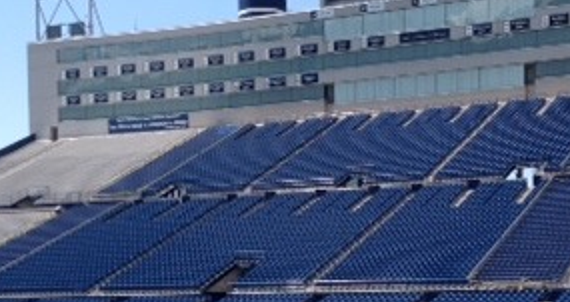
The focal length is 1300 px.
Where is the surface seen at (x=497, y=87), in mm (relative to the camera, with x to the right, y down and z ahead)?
(12773, -3857, 77785)

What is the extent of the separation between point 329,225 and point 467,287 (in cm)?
1246

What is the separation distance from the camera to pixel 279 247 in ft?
217

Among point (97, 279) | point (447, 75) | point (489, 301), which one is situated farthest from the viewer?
point (447, 75)

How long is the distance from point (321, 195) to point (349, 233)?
7.01 m

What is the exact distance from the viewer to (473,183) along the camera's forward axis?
68.2 m

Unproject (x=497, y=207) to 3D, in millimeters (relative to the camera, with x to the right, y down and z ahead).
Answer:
(10455, 2762, 63634)

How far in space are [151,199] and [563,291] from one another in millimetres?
31268

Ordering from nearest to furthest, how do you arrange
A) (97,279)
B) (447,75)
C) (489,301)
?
(489,301), (97,279), (447,75)

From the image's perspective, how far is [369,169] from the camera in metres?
73.1

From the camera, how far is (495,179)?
67.7 meters

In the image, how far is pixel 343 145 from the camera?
254 feet

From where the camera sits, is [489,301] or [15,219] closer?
[489,301]

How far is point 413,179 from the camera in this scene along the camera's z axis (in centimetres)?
7078

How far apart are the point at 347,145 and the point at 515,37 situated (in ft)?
38.8

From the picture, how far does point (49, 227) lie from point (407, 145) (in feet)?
70.7

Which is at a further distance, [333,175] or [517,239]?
[333,175]

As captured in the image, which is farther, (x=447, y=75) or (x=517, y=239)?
(x=447, y=75)

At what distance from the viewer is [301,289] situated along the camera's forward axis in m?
61.0

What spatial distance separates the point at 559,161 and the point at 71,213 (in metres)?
29.6

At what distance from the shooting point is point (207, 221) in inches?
2830

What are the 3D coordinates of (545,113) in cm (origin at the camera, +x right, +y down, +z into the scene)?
(1479, -216, 7332)

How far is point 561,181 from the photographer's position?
65.1 meters
